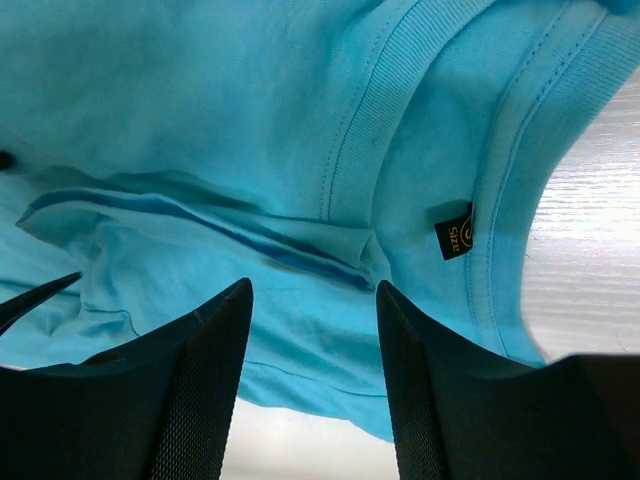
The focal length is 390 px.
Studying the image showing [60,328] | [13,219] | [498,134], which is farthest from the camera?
[60,328]

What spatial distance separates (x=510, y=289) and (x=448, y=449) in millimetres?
126

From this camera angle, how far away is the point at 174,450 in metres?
0.076

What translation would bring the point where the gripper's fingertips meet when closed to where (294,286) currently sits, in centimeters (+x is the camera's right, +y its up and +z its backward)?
(-1.1, -0.5, -4.0)

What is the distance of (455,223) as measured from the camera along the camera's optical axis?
15.7cm

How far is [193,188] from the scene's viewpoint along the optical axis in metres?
0.170

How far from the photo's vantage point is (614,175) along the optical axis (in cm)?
14.1

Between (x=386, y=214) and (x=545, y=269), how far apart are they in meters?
0.073

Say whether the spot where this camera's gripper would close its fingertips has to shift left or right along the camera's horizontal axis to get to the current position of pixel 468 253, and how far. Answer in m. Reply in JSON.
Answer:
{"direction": "right", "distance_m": 0.065}

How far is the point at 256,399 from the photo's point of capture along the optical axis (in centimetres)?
23.8

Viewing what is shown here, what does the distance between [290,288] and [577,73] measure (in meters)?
0.141

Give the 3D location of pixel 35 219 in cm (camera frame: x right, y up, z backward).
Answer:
(-13.7, 0.8, -18.1)

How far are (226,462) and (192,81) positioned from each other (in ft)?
0.946

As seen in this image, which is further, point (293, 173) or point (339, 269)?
point (339, 269)

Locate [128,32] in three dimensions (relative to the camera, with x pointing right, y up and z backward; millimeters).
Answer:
(-72, 73, -138)

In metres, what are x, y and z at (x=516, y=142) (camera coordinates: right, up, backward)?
(0.060, 0.030, -0.125)

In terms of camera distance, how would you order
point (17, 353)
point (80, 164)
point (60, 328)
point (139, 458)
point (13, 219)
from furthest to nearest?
point (17, 353) > point (60, 328) > point (13, 219) > point (80, 164) > point (139, 458)

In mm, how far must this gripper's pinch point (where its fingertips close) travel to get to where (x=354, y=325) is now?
58

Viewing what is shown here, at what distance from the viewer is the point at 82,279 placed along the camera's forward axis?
0.722 ft

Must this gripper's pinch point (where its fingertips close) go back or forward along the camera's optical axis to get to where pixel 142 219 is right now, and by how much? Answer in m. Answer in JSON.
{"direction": "forward", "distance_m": 0.027}

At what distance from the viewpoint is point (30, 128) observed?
0.528 feet

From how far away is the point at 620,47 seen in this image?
0.327 ft

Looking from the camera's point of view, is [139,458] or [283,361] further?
[283,361]

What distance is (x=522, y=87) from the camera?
0.114 metres

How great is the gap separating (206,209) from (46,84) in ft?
0.252

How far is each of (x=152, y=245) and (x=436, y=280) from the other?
0.141 meters

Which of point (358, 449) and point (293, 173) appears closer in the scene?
point (293, 173)
